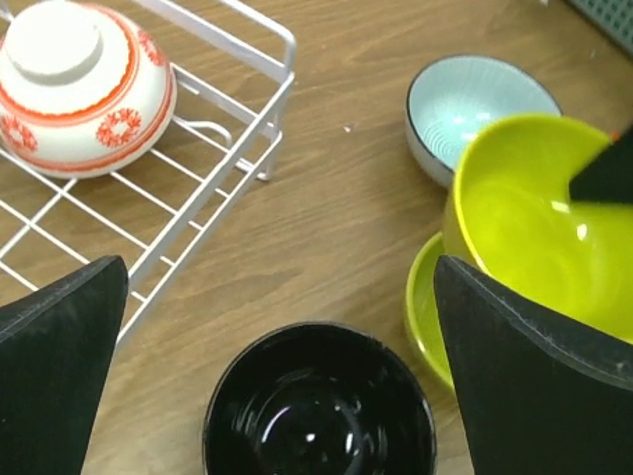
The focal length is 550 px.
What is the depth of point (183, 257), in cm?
29.9
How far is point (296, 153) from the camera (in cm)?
40.6
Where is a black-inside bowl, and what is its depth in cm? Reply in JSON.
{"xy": [319, 426], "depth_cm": 30.0}
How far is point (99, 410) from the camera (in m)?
0.307
